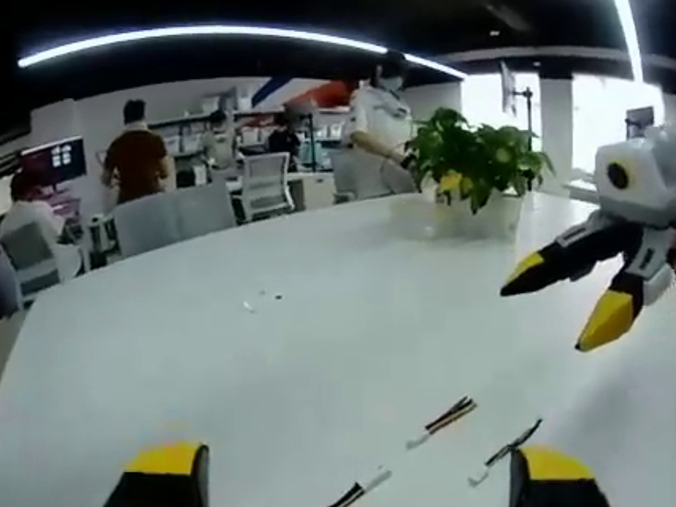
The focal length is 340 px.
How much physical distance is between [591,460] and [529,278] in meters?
0.17

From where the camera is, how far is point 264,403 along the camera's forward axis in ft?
0.96

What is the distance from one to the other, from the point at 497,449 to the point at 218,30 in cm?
474.2

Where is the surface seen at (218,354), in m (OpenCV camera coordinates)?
(-0.149, 0.119, 0.379)

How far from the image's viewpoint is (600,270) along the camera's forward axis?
0.55 m

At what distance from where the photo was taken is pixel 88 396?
0.962 feet

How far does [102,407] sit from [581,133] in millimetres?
6028

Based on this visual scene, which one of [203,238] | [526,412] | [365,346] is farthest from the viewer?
[203,238]

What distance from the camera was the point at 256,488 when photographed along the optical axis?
197 millimetres

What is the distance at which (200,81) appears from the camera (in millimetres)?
5112

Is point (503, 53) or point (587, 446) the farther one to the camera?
point (503, 53)

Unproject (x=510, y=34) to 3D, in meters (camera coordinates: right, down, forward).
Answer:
(2.419, -3.405, 3.713)

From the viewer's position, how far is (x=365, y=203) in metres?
1.34

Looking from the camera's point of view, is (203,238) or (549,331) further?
(203,238)

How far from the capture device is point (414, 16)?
3.70 meters

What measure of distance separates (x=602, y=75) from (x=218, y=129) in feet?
19.75

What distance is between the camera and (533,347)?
0.34m

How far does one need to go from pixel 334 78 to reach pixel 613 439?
6.66m

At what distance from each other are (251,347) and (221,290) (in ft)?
0.70

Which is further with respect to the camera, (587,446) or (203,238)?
(203,238)

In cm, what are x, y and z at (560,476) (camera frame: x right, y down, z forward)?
(6.1, 6.0, 6.1)

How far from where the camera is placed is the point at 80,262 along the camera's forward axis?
204.3 centimetres

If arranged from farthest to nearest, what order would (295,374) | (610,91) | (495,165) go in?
(610,91), (495,165), (295,374)
